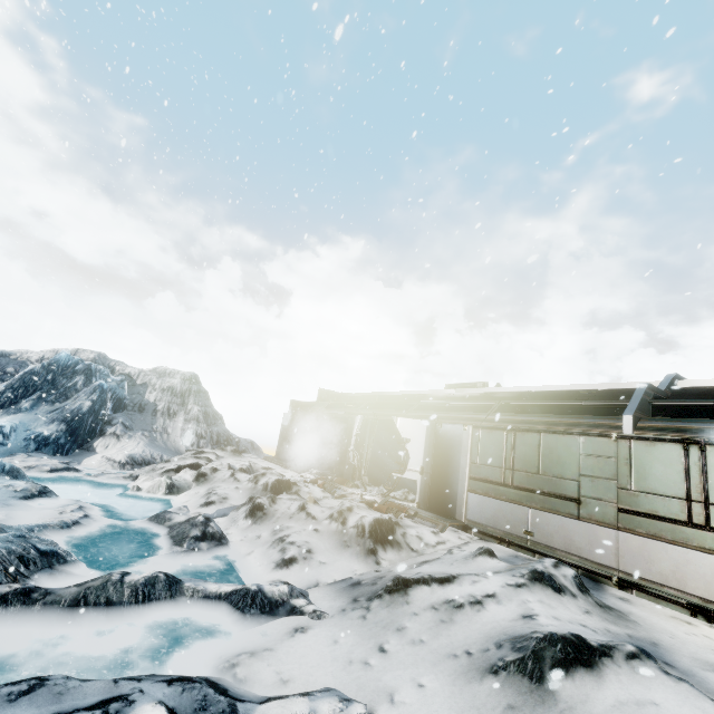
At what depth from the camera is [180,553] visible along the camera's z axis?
295 inches

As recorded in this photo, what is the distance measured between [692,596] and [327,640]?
19.8ft

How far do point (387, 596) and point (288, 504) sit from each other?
201 inches

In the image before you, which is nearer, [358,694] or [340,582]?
[358,694]

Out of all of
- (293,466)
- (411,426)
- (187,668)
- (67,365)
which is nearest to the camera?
(187,668)

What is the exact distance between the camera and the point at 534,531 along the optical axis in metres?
8.20

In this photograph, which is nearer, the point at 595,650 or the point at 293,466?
the point at 595,650

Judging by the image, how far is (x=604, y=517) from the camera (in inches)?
283

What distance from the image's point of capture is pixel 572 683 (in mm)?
3674

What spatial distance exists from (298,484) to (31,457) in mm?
10799

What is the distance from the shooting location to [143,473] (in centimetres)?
1474

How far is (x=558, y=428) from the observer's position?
8.65 m

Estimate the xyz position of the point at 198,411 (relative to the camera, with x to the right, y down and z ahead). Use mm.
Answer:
(-10089, 3434, 22656)

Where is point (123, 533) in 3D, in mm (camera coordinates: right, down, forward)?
(-5703, 4315, 8711)

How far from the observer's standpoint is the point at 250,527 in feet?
30.6

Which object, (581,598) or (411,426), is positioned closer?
(581,598)

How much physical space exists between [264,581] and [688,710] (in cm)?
603

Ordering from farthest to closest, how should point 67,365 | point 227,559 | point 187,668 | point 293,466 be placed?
point 67,365 > point 293,466 > point 227,559 > point 187,668

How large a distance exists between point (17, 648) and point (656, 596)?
9.60 metres

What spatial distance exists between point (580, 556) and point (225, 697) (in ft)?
23.1

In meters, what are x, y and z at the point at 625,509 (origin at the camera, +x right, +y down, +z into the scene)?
(5.21, 2.95, 6.93)

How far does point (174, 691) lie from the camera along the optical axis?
3.38 meters

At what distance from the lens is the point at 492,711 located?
11.8 ft
